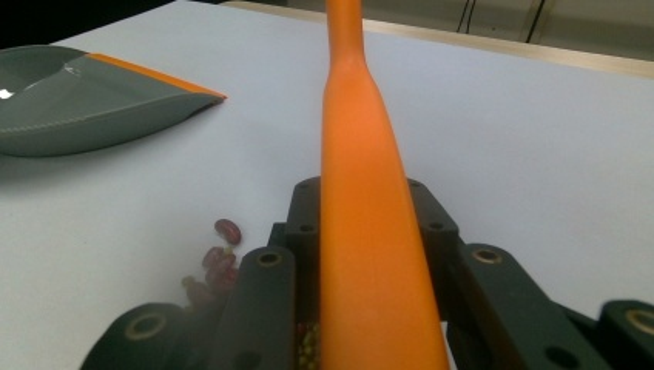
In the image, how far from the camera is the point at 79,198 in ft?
0.61

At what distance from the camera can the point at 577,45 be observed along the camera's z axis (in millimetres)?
1141

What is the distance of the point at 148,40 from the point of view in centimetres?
36.8

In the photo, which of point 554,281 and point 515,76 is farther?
point 515,76

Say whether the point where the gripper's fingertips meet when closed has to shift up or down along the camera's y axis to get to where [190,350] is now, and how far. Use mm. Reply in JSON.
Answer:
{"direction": "down", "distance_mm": 23}

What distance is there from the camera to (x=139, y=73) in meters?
0.29

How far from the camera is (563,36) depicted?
114.6 cm

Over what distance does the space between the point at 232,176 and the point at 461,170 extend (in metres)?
0.13

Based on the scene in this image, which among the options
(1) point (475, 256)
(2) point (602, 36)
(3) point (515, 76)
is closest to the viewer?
(1) point (475, 256)

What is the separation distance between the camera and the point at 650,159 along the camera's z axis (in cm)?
19.6

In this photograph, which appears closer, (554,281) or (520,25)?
(554,281)

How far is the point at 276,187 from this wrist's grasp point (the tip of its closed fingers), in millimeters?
83

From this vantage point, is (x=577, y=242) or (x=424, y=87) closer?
(x=577, y=242)

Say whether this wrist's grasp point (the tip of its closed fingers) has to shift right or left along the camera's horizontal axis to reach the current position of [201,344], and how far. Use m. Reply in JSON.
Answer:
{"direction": "left", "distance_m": 0.032}

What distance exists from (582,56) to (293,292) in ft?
1.42

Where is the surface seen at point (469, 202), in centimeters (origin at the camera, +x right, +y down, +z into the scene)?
(7.5, 1.0, 17.4)

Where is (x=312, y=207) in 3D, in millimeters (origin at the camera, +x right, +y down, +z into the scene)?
(-4, 6, 91)

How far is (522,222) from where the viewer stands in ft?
0.54

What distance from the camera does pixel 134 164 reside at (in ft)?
0.68

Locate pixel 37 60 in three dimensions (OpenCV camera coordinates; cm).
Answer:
(-25.2, -10.8, 29.0)

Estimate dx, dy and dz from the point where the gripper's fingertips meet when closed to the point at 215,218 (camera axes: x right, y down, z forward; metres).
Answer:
(-0.066, 0.011, 0.059)

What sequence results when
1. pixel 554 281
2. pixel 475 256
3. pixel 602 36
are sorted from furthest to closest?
pixel 602 36, pixel 554 281, pixel 475 256

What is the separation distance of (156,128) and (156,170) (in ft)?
0.14

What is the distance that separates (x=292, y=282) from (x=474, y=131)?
196mm

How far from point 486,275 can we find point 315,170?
14.0 cm

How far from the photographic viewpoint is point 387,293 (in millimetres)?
65

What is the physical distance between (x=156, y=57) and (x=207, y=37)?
0.06 meters
